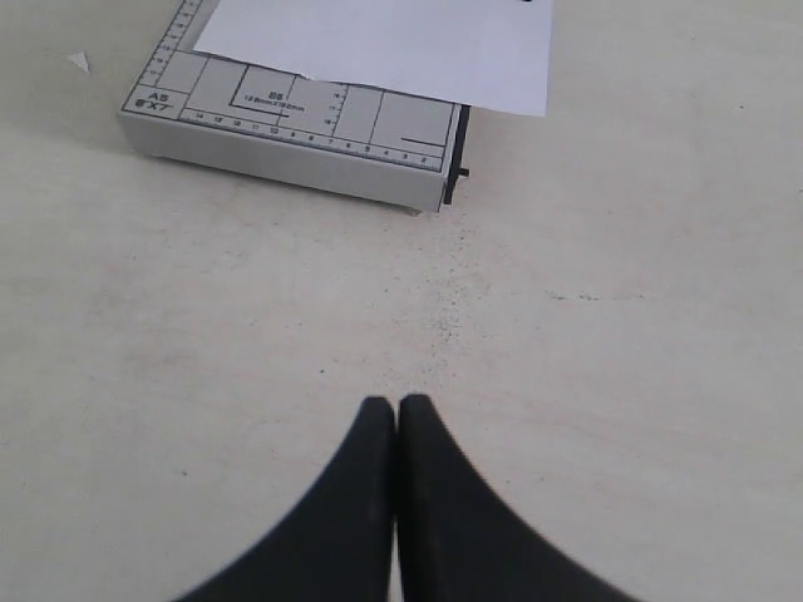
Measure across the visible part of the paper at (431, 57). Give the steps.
Real size: about 18.6 cm
Edges: (230, 57), (548, 57)
Size in pixels = 548 - 230 = 318 px
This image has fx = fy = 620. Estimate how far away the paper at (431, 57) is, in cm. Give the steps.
Distance = focal length * real size / size in pixels = 620 * 18.6 / 318 = 36.3 cm
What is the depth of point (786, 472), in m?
0.292
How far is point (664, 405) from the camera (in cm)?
30.5
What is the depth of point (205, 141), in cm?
33.4
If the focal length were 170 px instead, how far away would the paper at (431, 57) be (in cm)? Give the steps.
Distance = focal length * real size / size in pixels = 170 * 18.6 / 318 = 9.9 cm
